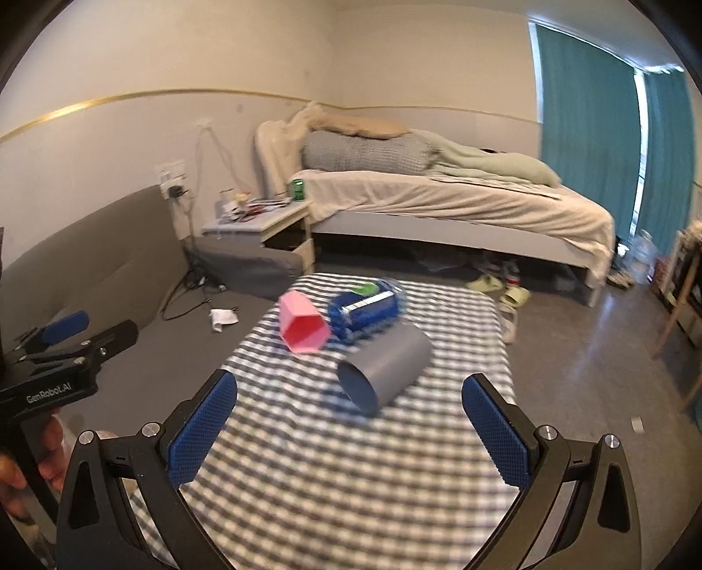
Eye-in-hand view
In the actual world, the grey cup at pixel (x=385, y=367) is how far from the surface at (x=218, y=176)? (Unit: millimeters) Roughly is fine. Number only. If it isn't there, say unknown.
1377

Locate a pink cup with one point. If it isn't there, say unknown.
(x=302, y=327)

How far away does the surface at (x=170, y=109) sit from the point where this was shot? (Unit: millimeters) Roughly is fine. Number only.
794

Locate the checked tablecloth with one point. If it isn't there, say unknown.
(x=330, y=461)

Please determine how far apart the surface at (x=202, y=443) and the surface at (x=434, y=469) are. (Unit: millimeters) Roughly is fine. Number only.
237

